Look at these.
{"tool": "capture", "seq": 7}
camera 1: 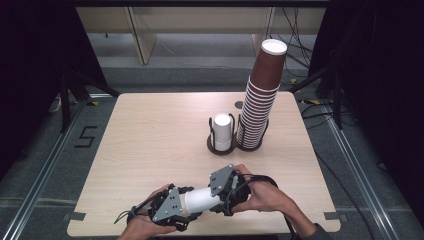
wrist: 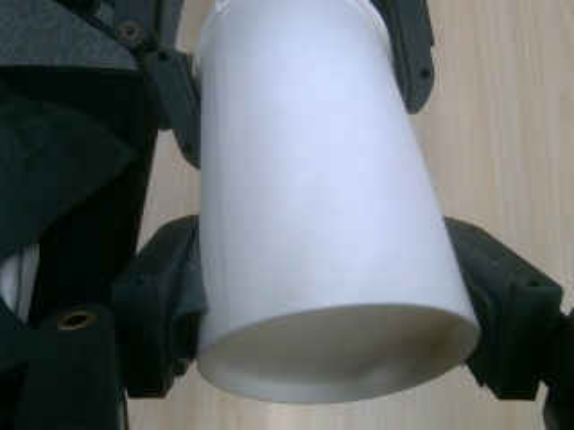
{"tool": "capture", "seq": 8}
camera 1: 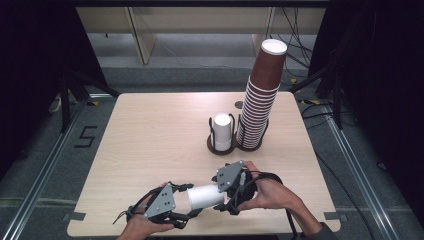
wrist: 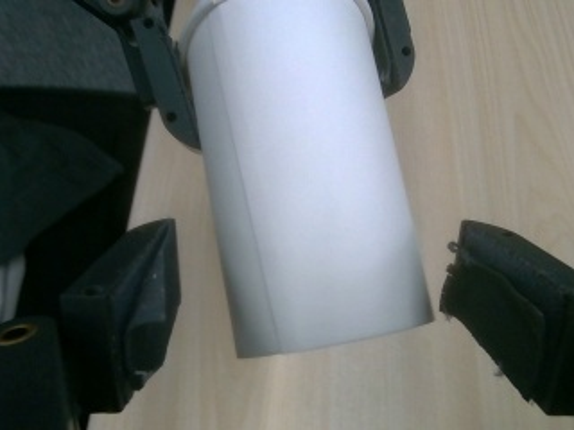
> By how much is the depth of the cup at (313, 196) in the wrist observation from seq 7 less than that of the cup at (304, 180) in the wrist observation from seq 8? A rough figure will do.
0.03 metres
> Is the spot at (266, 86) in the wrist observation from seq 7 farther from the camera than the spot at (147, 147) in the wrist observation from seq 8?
no
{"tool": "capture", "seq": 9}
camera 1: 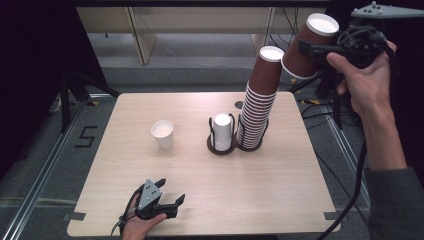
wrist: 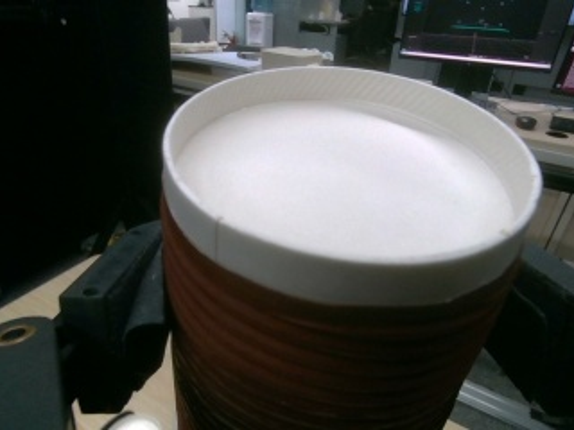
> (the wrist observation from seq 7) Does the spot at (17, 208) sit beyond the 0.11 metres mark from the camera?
yes
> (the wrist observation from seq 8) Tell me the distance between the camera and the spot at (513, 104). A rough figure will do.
0.28 metres
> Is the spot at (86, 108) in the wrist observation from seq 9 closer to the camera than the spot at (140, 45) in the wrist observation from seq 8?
no
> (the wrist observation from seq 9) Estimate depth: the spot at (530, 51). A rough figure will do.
1.47 metres
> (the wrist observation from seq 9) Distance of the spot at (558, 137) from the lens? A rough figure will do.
1.28 metres
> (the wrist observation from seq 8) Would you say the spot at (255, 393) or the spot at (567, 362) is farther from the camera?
the spot at (255, 393)
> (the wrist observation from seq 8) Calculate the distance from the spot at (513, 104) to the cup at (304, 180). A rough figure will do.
0.24 metres
